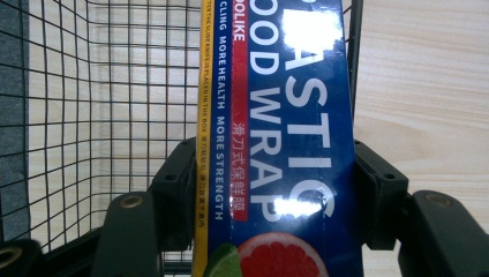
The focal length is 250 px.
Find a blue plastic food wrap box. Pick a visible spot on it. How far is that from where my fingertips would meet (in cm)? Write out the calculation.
Where the fingertips would meet: at (266, 155), depth ≈ 11.4 cm
Blue plastic food wrap box: at (288, 114), depth ≈ 7.6 cm
Forward = object depth − fingertip depth = 7.6 − 11.4 = -3.8 cm
Right of the fingertips ≈ 0.4 cm
Down from the fingertips ≈ -1.5 cm
Straight-line distance = √(forward² + right² + down²) = √((-3.8)² + 0.4² + (-1.5)²) = 4.1 cm
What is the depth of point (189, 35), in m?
0.173
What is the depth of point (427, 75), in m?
0.185
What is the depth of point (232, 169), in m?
0.073
